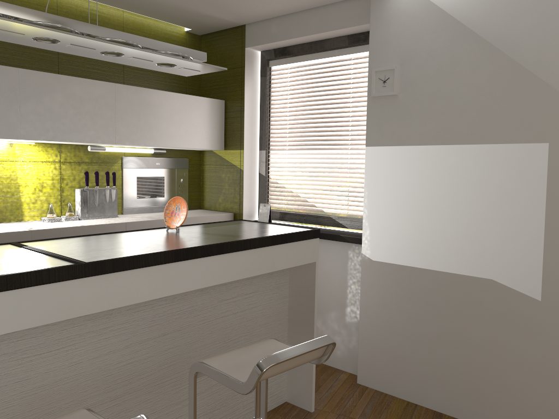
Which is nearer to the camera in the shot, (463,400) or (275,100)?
(463,400)

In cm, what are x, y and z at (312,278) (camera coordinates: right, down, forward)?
(20, 41, 291)

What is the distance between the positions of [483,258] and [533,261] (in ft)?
0.85

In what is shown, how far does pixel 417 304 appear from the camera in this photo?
10.0 feet

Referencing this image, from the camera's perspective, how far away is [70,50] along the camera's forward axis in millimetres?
2106

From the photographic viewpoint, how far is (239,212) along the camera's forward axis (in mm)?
4201

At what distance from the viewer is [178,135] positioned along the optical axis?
3.87 meters

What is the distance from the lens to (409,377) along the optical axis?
3121mm

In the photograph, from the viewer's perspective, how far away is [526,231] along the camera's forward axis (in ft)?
8.61

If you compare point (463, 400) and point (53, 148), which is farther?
point (53, 148)

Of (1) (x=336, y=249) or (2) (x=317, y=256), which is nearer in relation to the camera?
(2) (x=317, y=256)

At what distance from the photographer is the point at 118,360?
2142mm

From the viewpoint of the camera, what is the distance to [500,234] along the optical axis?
2.71 m

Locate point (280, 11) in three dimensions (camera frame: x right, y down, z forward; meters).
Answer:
(0.01, -1.50, 3.66)

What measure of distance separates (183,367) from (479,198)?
187 centimetres

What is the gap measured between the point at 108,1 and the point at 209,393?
280 centimetres

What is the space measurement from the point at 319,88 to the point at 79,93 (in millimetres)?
9899

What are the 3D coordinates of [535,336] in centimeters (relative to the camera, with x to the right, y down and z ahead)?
(139, 69, 262)

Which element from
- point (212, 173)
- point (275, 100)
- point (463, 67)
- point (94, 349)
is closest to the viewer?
point (94, 349)

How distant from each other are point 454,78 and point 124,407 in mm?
2480

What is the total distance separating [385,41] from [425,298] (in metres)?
1.65

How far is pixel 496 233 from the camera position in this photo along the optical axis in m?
2.73

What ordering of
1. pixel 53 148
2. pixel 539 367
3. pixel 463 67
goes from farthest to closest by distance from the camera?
pixel 53 148 → pixel 463 67 → pixel 539 367
